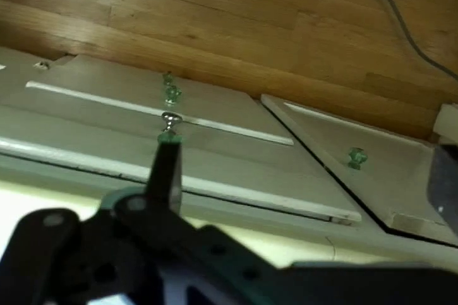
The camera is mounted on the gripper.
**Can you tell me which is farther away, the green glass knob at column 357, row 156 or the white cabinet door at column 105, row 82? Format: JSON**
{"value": "white cabinet door"}

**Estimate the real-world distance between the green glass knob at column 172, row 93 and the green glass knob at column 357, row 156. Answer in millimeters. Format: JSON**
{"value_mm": 354}

